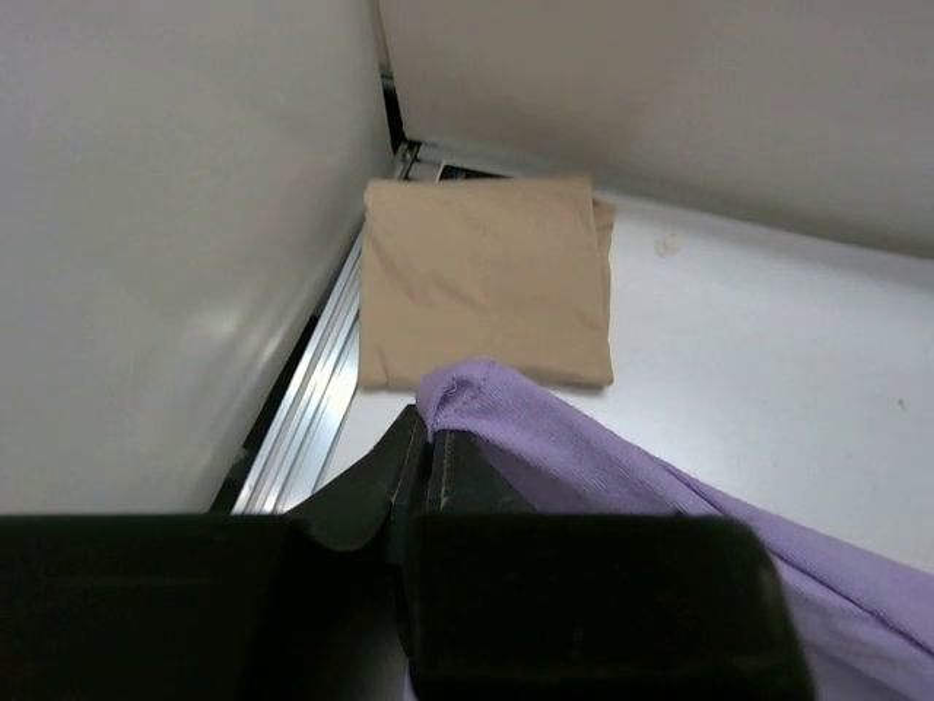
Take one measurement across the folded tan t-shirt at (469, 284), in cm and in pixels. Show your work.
Real size ≈ 25.2 cm
Edges: (361, 285), (611, 283)
Apparent size = √((611 - 361)² + (285 - 283)²) = 250 px
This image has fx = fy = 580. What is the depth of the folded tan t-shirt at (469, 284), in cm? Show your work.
Depth = focal length × real size / apparent size = 580 × 25.2 / 250 = 58.5 cm
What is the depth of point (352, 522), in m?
0.076
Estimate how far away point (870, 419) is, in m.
0.527
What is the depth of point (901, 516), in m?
0.495
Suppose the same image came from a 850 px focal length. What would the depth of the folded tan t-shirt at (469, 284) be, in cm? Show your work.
Depth = focal length × real size / apparent size = 850 × 25.2 / 250 = 85.7 cm
